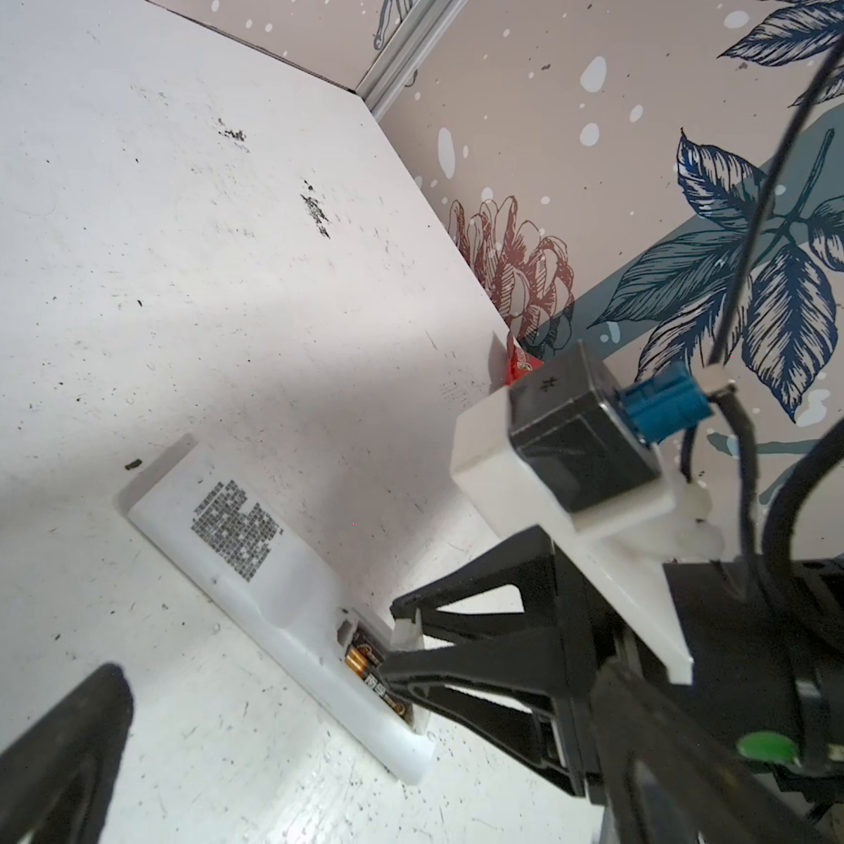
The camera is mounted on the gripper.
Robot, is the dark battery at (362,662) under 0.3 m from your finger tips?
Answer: yes
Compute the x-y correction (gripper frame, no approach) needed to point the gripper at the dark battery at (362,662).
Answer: right by 0.004 m, down by 0.115 m
